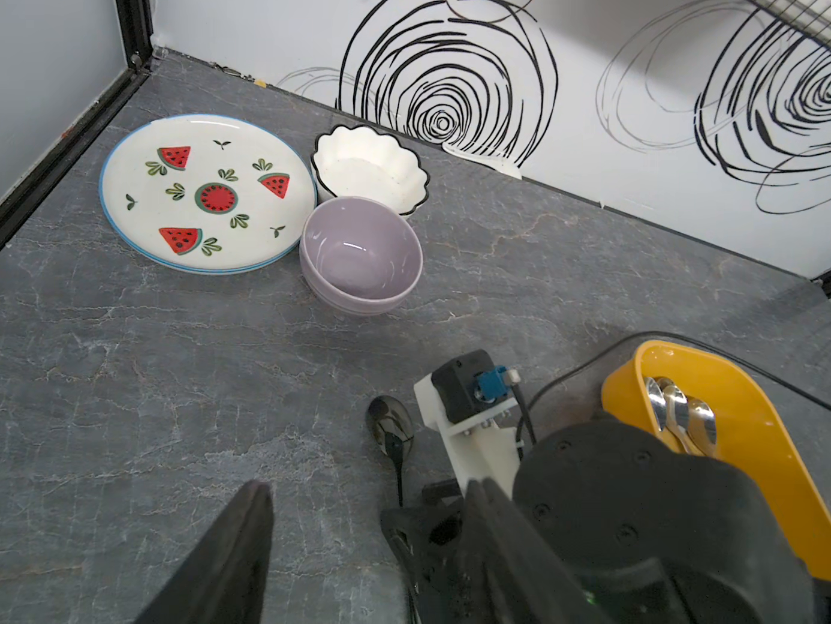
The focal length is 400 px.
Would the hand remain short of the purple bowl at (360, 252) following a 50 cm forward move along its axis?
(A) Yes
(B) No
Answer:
(B)
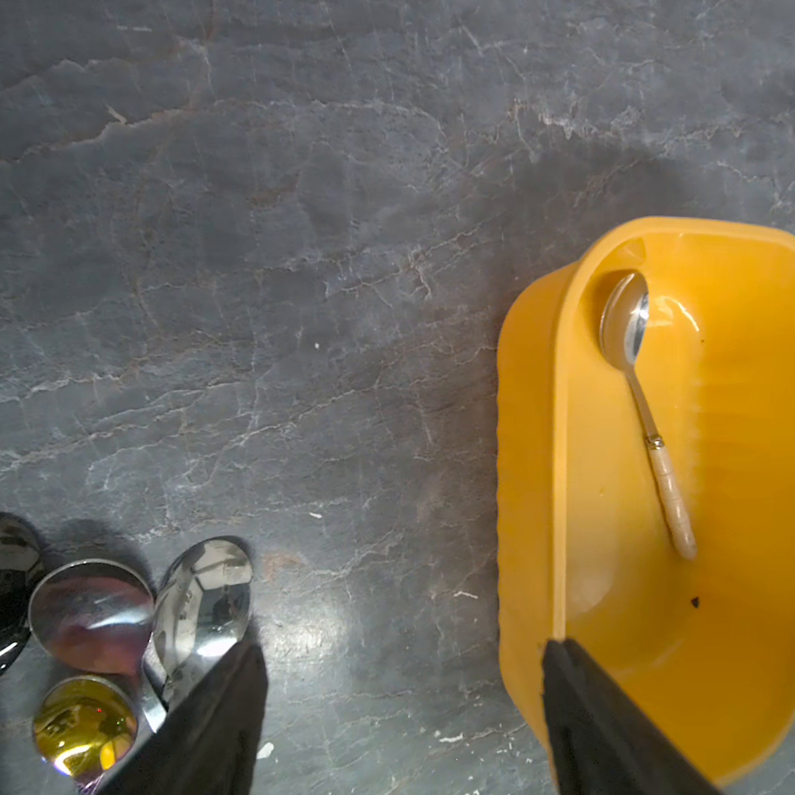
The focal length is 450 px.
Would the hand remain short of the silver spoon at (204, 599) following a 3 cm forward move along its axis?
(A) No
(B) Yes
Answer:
(B)
